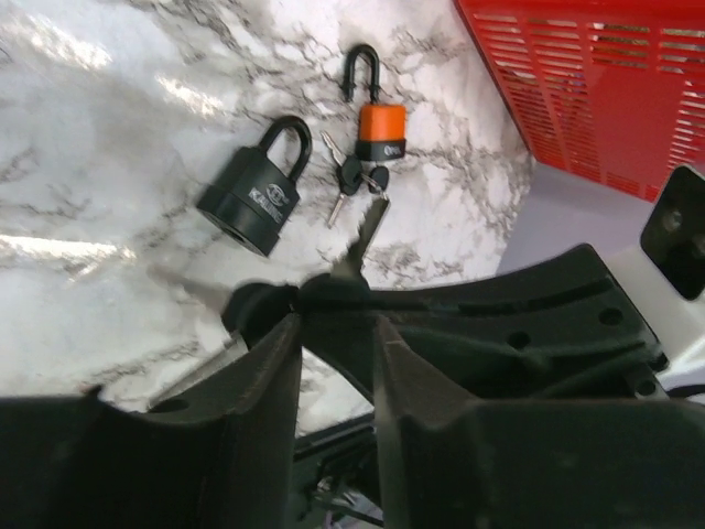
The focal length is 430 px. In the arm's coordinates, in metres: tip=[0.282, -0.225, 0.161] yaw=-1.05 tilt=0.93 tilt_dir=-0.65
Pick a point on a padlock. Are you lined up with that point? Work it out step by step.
Padlock: at (250, 198)
Spot straight below the gripper: (325, 317)
Error right in the picture ≈ 0.058 m (as if seen from straight overhead; perspective puts the point's pixel left of the landing spot)
Error up in the picture ≈ -0.005 m (as if seen from straight overhead; perspective puts the point's pixel above the landing spot)
Picture right, in the arm's axes = (cos(yaw), sin(yaw)) = (cos(-1.05), sin(-1.05)) = (0.498, -0.867)
Picture up, in the arm's axes = (-sin(yaw), cos(yaw)) = (0.867, 0.498)
Move = error right × picture right + error up × picture up = 0.058 × (0.498, -0.867) + (-0.005) × (0.867, 0.498) = (0.025, -0.053) m
Goal = tip + move = (0.282, -0.225) + (0.025, -0.053) = (0.307, -0.278) m
Distance to move = √(0.025² + (-0.053)²) = 0.059 m
Lined up (within 0.02 m)? 0.059 ≥ 0.02, so no
